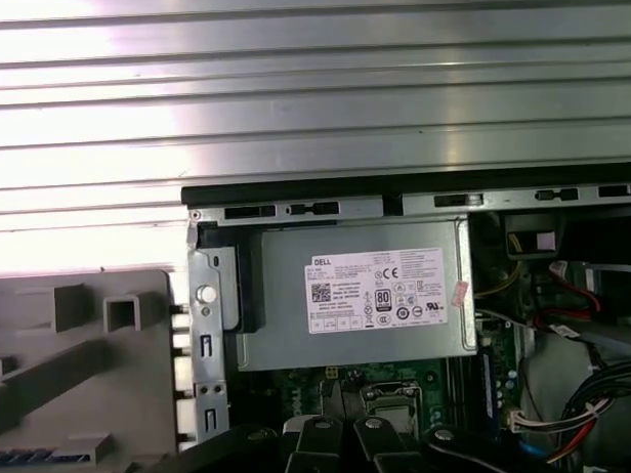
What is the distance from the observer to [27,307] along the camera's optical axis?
0.37 meters

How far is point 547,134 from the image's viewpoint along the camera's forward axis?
391mm

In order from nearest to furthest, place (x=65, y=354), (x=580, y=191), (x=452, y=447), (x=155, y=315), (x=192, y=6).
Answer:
1. (x=452, y=447)
2. (x=580, y=191)
3. (x=65, y=354)
4. (x=155, y=315)
5. (x=192, y=6)

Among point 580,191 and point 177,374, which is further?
point 177,374

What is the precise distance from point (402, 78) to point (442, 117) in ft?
0.18

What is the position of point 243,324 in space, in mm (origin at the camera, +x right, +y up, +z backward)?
(-38, -46, -212)

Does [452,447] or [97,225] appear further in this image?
[97,225]

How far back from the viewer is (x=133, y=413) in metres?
0.37

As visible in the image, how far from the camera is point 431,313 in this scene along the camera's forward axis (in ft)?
0.74

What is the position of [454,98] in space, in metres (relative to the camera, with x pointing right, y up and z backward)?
(0.134, 0.133, -0.390)

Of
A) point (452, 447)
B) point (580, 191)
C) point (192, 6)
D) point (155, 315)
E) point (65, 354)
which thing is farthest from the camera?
point (192, 6)

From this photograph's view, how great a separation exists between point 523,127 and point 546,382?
9.69 inches

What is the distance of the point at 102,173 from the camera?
1.247ft

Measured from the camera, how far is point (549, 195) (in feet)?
0.72

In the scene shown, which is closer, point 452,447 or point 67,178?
point 452,447

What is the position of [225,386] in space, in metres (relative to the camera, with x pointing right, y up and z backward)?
(-0.046, -0.077, -0.208)

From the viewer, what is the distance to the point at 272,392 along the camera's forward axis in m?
0.30

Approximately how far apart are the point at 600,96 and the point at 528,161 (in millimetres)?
98

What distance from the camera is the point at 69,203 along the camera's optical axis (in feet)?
1.24

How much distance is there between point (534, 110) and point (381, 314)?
0.29 meters

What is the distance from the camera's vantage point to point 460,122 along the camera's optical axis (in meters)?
0.39

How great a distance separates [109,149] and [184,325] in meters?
0.18

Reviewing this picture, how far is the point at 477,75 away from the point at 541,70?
0.207 ft
